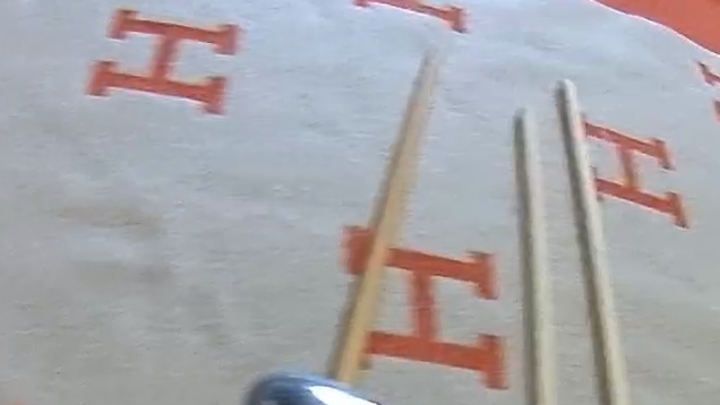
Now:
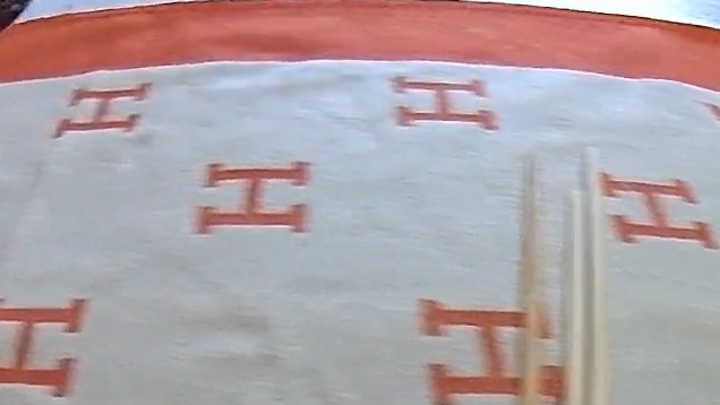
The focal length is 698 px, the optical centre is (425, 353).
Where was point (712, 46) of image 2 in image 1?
[709, 1]
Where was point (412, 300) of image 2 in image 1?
[338, 223]
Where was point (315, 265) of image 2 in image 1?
[227, 158]
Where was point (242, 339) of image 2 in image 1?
[123, 242]
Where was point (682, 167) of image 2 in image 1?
[662, 125]
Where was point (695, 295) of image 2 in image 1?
[658, 279]
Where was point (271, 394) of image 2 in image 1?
[148, 320]
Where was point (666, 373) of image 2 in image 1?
[616, 367]
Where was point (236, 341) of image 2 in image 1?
[114, 242]
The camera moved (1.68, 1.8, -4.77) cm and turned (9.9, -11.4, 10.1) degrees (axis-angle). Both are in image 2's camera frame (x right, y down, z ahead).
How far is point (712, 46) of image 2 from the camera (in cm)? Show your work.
In image 1: (709, 1)
Lens distortion: too large to triangulate
Estimated depth: about 39.3 cm
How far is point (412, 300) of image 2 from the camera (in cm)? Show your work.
In image 1: (338, 223)
Lens distortion: small
Corrected for the turn = (338, 223) rotated by (-9.9, 11.4, -10.1) degrees = (467, 350)
Disparity in x = 467 - 412 = 55 px
Pixels from centre = 467 - 425 = 42 px
Depth = (focal length * move right - pixels from centre * move ahead) / disparity = (698 * 1.68 - 42 * (-4.77)) / 55 = (1172.64 - (-200.34)) / 55 = 1372.98 / 55 = 25.0 cm
